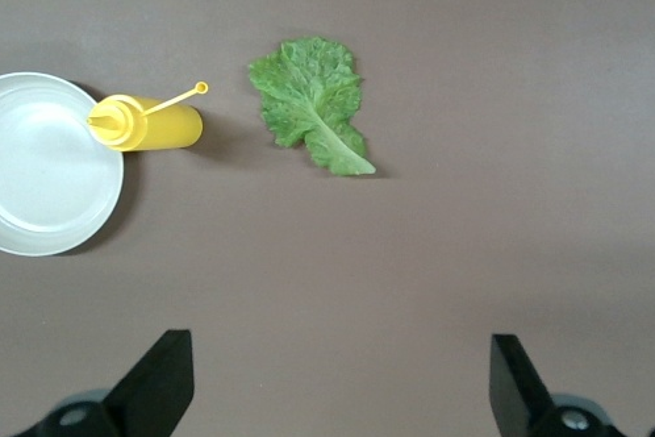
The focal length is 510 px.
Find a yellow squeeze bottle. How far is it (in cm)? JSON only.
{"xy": [153, 121], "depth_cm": 43.7}
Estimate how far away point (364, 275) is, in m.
0.57
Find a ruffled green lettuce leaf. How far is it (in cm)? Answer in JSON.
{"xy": [309, 98], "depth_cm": 54.2}
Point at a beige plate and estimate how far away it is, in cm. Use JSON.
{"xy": [33, 165], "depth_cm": 55.9}
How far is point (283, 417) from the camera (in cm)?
57.9
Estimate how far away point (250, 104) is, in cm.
56.2
